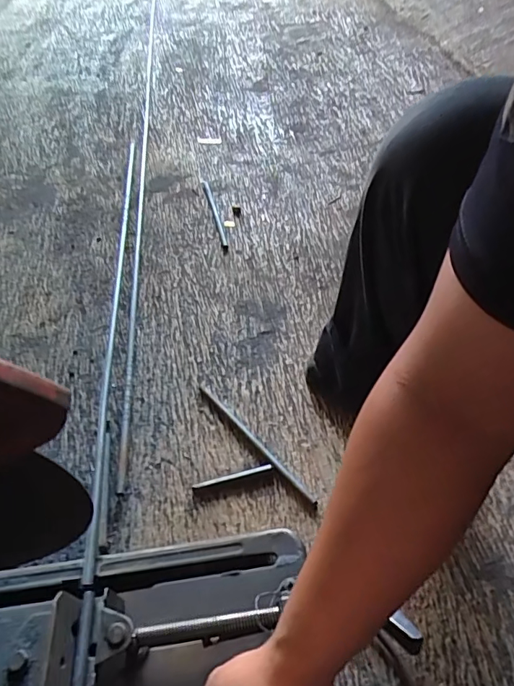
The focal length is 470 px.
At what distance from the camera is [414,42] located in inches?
64.15

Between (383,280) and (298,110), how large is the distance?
113.2cm

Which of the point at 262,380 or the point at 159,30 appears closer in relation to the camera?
the point at 262,380

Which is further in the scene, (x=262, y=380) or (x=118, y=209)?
(x=118, y=209)

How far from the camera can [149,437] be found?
2.274ft

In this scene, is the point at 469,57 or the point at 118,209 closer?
the point at 118,209

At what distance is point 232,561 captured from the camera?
51.3 cm

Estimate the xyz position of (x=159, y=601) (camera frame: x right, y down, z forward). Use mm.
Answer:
(-104, 274, 496)

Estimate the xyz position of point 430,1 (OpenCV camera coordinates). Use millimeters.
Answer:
(669, -1315, 1802)

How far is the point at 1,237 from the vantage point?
1029 mm

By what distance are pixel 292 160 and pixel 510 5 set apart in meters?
1.139

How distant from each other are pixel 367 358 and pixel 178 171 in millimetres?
898

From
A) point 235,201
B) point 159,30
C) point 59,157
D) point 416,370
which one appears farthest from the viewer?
point 159,30

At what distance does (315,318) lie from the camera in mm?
838

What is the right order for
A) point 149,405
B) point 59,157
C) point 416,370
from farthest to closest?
point 59,157
point 149,405
point 416,370

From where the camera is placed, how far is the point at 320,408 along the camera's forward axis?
71.5cm

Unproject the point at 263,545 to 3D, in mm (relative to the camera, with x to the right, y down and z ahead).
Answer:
(8, 226, 523)

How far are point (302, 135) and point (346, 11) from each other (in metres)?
1.066

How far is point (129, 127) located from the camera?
1313 mm

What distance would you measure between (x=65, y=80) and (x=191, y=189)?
2.948 ft

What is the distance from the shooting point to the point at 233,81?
152.6cm

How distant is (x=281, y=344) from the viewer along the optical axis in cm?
80.0

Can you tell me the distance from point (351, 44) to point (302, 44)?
0.178 meters
